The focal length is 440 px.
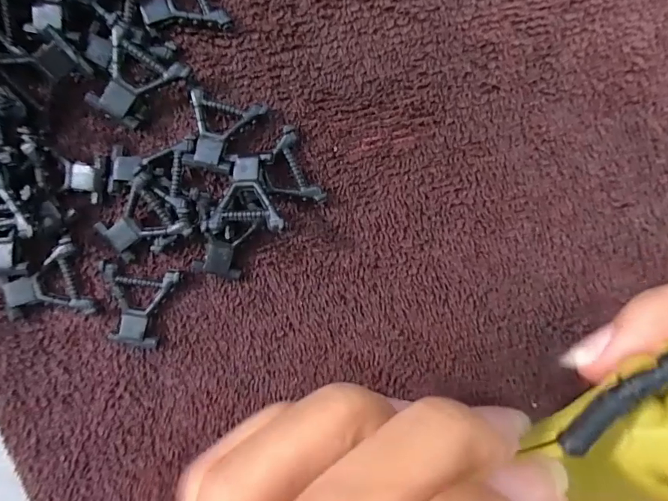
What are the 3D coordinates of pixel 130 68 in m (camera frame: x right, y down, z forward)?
(-0.048, -0.043, 0.103)

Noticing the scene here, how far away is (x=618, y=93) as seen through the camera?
0.12 metres

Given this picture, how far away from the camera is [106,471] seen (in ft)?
0.38

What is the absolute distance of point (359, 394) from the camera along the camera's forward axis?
9.0cm

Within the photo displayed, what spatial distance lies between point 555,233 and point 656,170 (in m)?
0.03

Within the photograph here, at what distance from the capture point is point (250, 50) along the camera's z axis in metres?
0.11

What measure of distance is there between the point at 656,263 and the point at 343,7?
4.30 inches

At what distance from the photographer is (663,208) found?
0.395 feet

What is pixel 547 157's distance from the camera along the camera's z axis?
0.384ft

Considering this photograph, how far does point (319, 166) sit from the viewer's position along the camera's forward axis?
0.371 feet

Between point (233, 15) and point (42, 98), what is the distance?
0.163 feet

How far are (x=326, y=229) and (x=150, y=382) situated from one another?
6.1 centimetres

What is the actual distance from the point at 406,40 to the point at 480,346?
0.08 m

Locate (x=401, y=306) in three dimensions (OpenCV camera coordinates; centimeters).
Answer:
(1.8, 1.5, 11.8)

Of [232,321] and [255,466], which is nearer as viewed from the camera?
[255,466]

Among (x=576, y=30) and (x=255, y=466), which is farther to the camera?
(x=576, y=30)

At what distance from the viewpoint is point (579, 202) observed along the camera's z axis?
11.9 cm

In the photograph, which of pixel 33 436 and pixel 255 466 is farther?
pixel 33 436

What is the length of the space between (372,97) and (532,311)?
0.07 metres

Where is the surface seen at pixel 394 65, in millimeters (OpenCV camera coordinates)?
(16, -47, 112)

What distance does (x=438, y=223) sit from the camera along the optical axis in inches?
4.60
